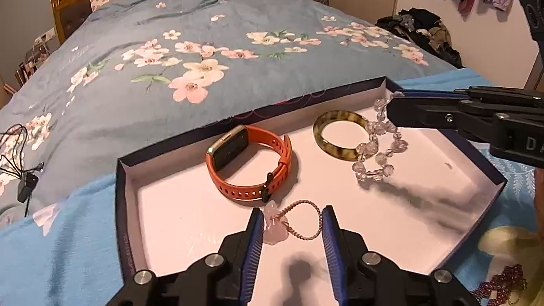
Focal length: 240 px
Measured side to side, is the orange watch at [237, 138] larger than 20 cm? Answer in JSON.

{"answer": false}

Length of the straight line joining the tray at [416, 217] and the orange watch at [237, 138] (centimetres)? No need to be exact. Answer in JSON.

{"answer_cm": 16}

If I'm looking through this camera, how far away is the tray at [416, 217] (centimetres)? No need to be exact. Answer in JSON.

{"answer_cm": 17}

What is the depth value of the orange watch at [237, 138] (centimetres)? No need to be exact. Answer in JSON.

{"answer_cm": 20}

